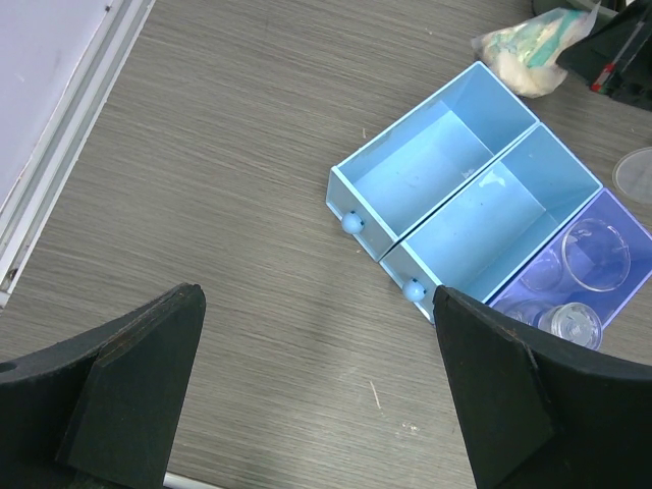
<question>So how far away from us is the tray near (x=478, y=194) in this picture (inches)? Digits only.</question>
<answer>15.2</answer>
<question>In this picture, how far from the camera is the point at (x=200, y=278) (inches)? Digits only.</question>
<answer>13.7</answer>
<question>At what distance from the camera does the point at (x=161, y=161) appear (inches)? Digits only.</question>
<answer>14.5</answer>
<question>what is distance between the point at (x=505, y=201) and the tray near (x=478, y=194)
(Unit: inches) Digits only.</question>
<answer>1.1</answer>
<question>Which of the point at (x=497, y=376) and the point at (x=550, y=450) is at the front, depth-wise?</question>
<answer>point at (x=550, y=450)</answer>
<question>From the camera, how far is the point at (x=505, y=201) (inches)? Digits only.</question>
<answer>15.3</answer>
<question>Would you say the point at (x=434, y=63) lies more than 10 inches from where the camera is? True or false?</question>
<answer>true</answer>
